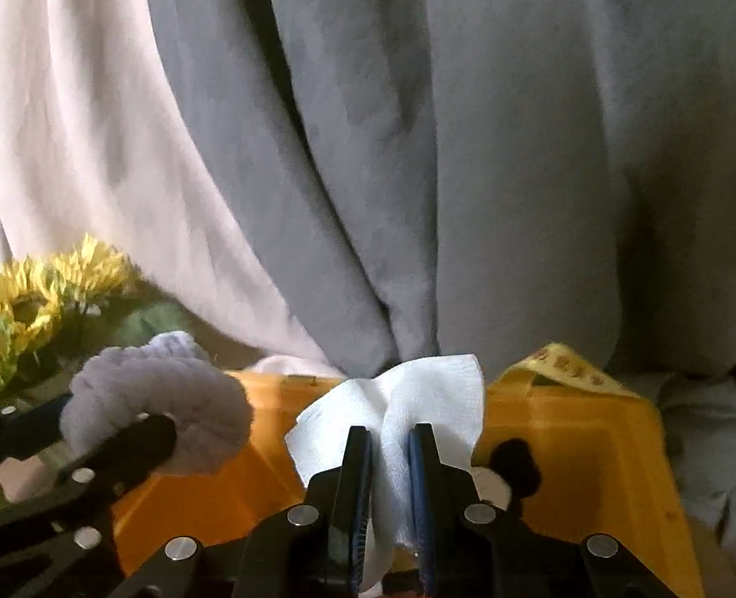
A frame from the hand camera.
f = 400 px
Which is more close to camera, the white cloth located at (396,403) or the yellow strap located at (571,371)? white cloth
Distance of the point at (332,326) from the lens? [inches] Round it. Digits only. 13
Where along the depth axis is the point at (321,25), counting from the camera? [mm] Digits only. 213
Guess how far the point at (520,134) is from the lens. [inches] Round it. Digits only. 7
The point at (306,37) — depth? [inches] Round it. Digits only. 9
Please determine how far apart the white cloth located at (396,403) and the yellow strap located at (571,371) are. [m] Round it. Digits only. 0.12
